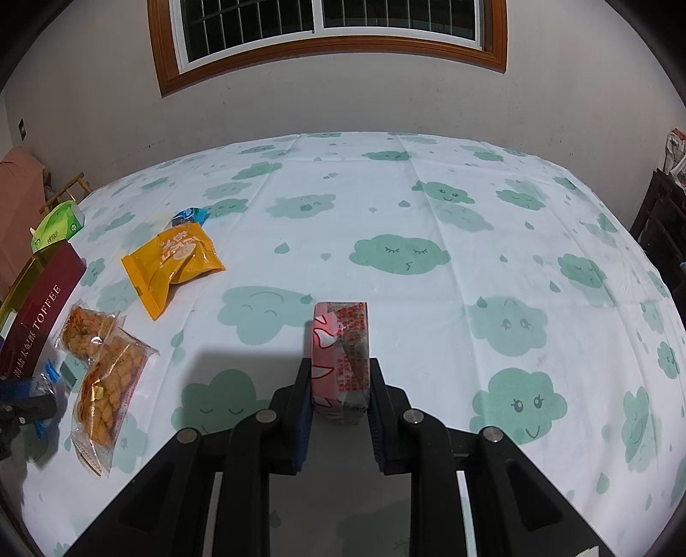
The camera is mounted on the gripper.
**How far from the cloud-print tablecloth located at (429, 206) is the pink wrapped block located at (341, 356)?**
18.9 cm

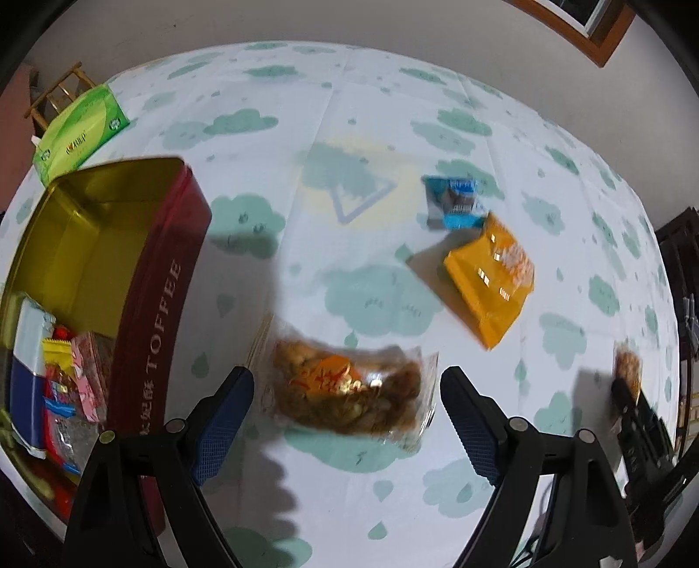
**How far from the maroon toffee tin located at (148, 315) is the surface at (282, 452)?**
9.7 cm

